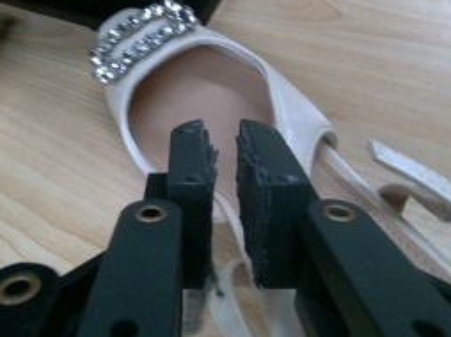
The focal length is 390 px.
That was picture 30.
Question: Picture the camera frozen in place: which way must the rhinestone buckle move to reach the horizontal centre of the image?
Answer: Right

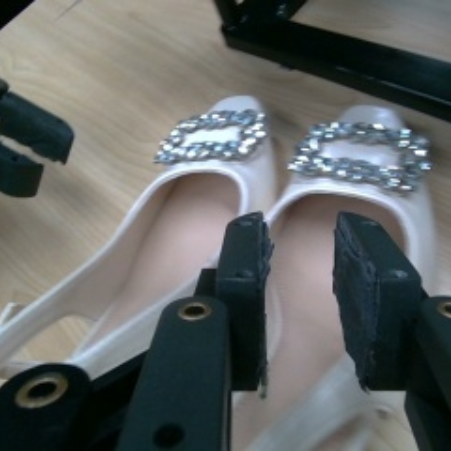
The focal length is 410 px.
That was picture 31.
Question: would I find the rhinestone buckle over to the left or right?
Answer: Right

